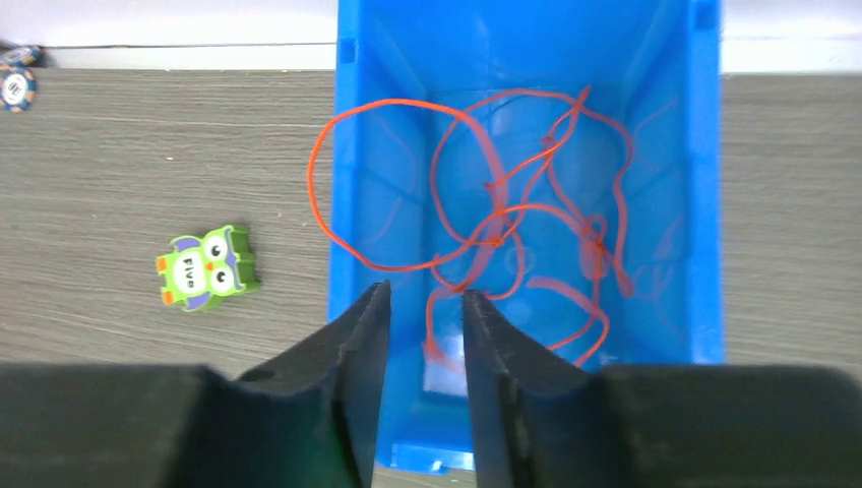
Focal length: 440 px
The green owl toy — how far ahead of the fingertips along the approach axis, in centimeters? Answer in JSON. -> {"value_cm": 10.1}
can u tell if the green owl toy is left or right of gripper
Answer in JSON. -> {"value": "left"}
how far in front of the tool tip is the blue bin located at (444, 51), along the approach
In centimeters, please. Answer in JSON. -> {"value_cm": 15.0}
